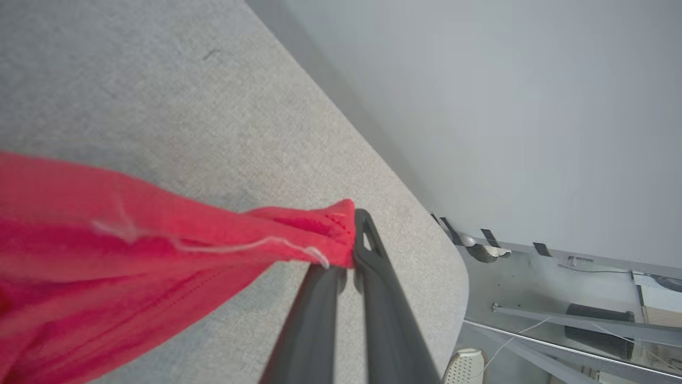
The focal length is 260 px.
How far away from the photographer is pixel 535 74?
26.5cm

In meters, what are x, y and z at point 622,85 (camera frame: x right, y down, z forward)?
(0.258, -0.097, 0.226)

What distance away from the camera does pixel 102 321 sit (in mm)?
137

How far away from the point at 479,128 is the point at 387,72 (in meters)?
0.152

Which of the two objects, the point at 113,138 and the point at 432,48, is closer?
the point at 113,138

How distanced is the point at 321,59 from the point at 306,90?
22.5 cm

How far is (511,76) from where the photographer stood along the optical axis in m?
0.280

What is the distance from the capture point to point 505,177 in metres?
0.390

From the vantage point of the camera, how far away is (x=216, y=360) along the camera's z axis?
0.590 ft

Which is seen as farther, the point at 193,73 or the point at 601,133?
the point at 601,133

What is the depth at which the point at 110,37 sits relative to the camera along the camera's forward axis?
0.150m

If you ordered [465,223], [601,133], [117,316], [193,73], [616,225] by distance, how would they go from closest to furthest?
[117,316] → [193,73] → [601,133] → [616,225] → [465,223]

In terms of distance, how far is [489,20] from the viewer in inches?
9.97

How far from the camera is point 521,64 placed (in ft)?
0.871

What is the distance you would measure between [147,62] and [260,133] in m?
0.083

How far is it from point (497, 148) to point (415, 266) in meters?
0.201

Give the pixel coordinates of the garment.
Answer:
(106, 250)

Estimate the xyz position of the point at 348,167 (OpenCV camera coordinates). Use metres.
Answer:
(0.008, -0.023, 0.264)
